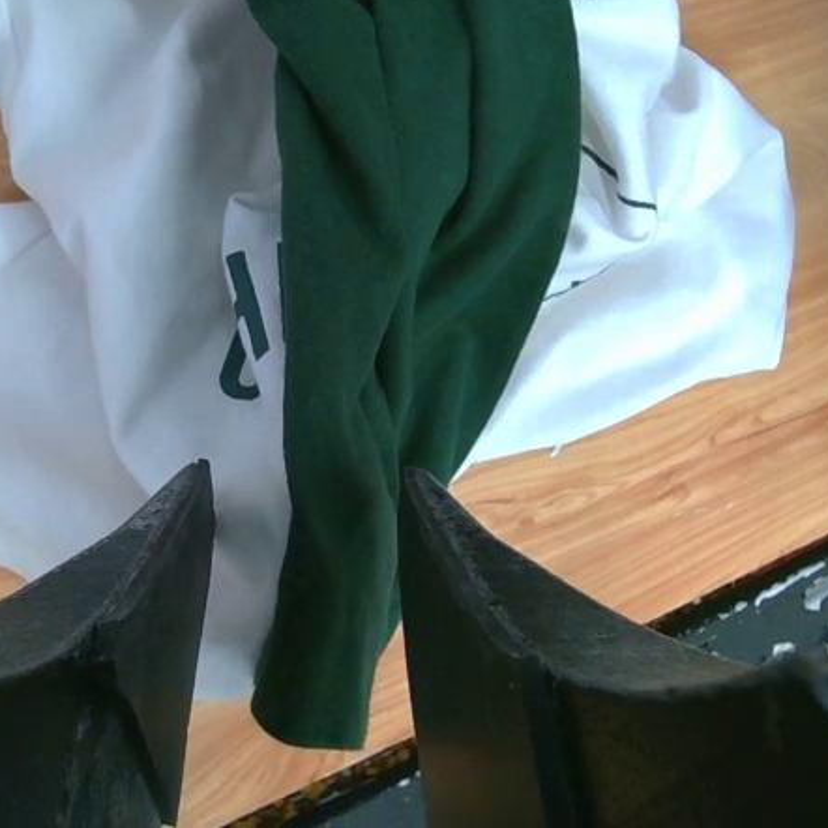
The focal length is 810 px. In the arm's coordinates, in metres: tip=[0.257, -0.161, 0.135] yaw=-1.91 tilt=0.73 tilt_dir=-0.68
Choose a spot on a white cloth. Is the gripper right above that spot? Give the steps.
White cloth: at (30, 396)
Spot straight below the gripper: (301, 476)
Gap right in the image ~ -0.051 m
Gap up in the image ~ -0.005 m, after correcting for the viewing angle (in raw pixels, the point is above the landing spot)
Image right, in the arm's axes = (cos(yaw), sin(yaw)) = (cos(-1.91), sin(-1.91)) = (-0.333, -0.943)
Image up, in the arm's axes = (-sin(yaw), cos(yaw)) = (0.943, -0.333)
Move = gap right * image right + gap up * image up = -0.051 * (-0.333, -0.943) + (-0.005) * (0.943, -0.333) = (0.012, 0.050) m
Target = tip + move = (0.257, -0.161) + (0.012, 0.050) = (0.269, -0.111) m
Distance to move = sqrt(0.012**2 + 0.050**2) = 0.051 m
Lined up (within 0.02 m)? 0.051 >= 0.02, so no
